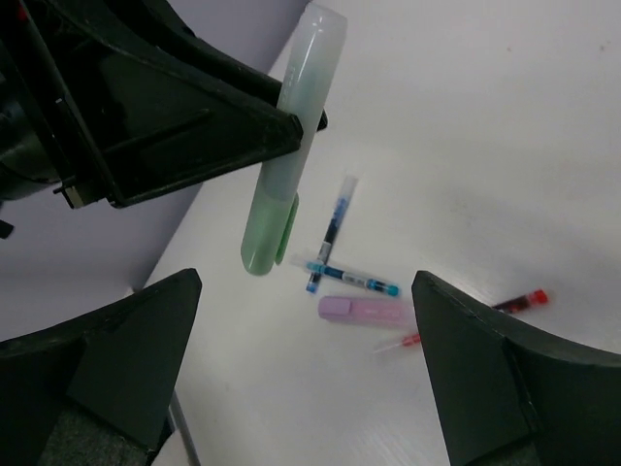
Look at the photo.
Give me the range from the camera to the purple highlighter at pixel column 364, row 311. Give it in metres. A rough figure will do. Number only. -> 0.35
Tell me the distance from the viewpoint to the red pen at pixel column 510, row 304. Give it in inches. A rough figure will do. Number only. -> 11
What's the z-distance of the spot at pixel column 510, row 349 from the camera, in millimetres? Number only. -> 75
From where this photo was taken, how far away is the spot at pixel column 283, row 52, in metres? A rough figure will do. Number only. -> 0.75
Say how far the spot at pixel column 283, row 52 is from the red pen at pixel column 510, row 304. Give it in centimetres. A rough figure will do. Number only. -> 66
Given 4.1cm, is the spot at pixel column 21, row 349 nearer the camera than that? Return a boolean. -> false
